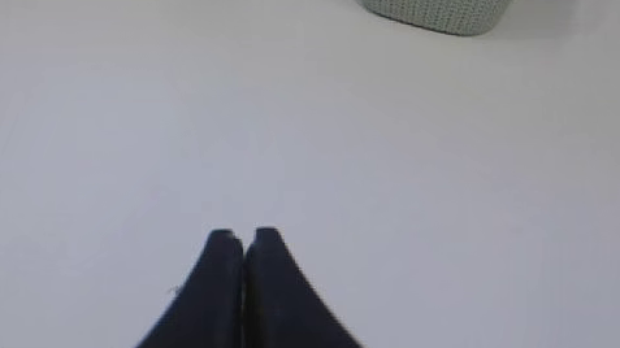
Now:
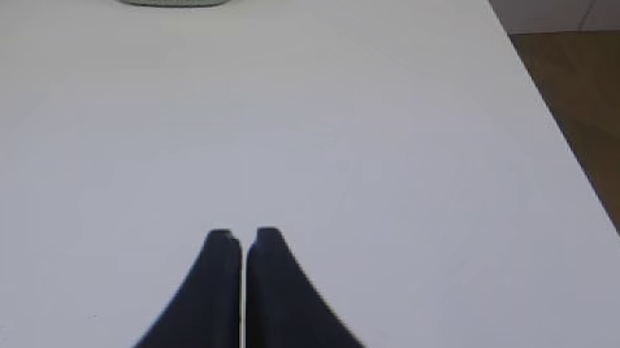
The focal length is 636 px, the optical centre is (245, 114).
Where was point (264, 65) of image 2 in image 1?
[499, 112]
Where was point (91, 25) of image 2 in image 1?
[332, 24]
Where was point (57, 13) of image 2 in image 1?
[303, 5]
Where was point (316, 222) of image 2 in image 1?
[514, 296]
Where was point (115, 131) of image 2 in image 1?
[327, 133]
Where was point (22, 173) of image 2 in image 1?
[234, 146]
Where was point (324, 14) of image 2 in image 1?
[582, 76]
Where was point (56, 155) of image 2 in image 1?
[268, 139]
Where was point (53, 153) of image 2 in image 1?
[266, 137]
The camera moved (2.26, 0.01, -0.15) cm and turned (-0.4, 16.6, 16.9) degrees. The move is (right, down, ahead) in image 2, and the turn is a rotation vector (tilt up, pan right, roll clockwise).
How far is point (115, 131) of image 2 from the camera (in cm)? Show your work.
In image 1: (327, 133)
Lens distortion: small
Without the rotation = (327, 133) rotated by (0.4, -16.6, -16.9) degrees = (145, 131)
Parallax in x = 145 - 115 = 30 px
Pixels from centre = 145 - 245 = -100 px
Depth = (focal length · move right - pixels from centre · move ahead) / parallax = (636 · 2.26 - (-100) · (-0.15)) / 30 = (1437.36 - 15) / 30 = 1422.36 / 30 = 47.4 cm
